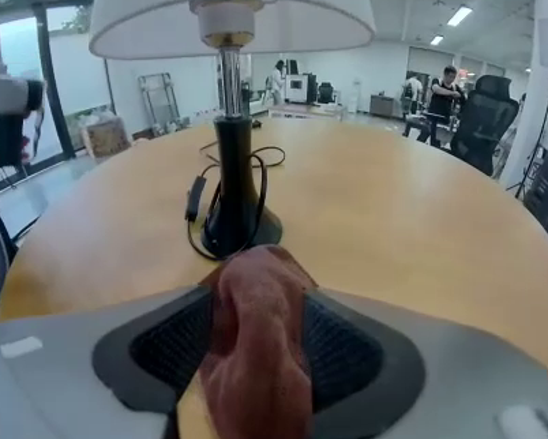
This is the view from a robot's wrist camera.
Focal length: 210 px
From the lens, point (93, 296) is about 15.8 cm away.
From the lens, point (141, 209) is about 27.0 cm away.
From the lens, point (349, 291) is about 18.6 cm away.
